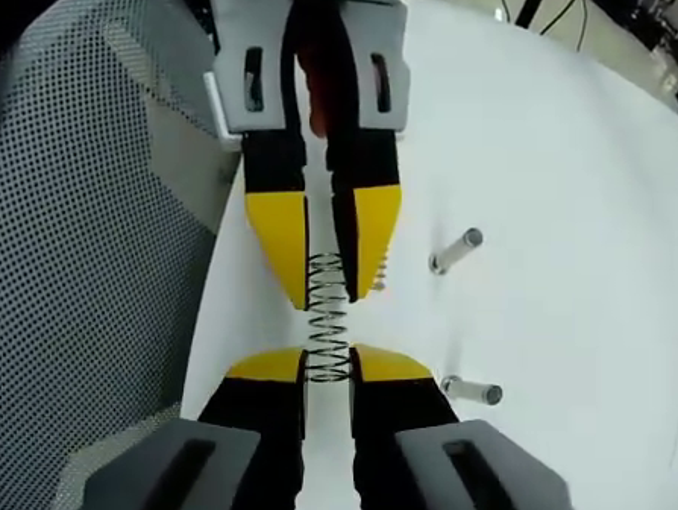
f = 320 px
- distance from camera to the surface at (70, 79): 0.111 m
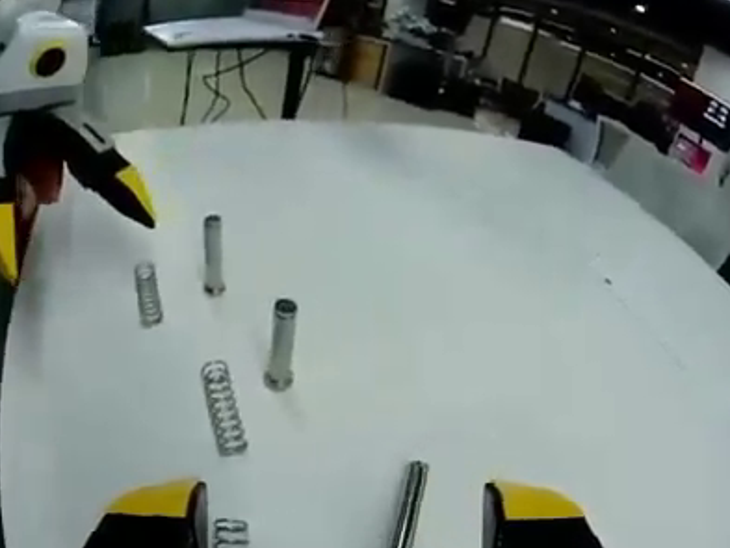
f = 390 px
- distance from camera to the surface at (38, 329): 0.200 m
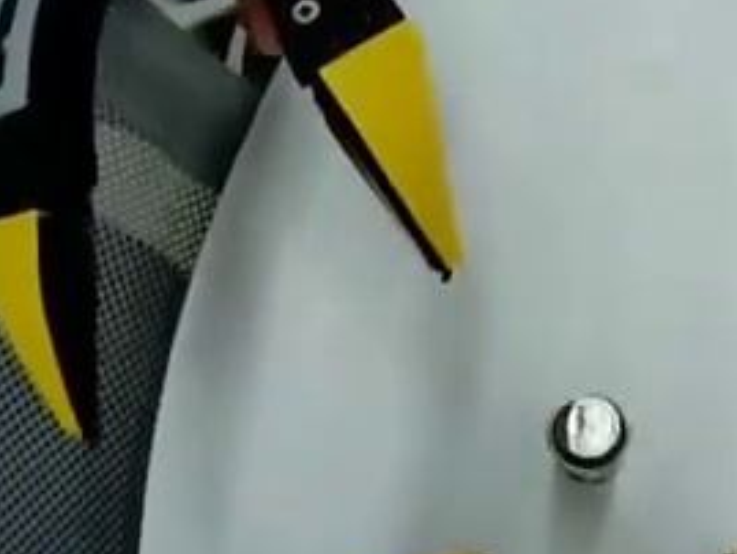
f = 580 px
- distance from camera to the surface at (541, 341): 0.161 m
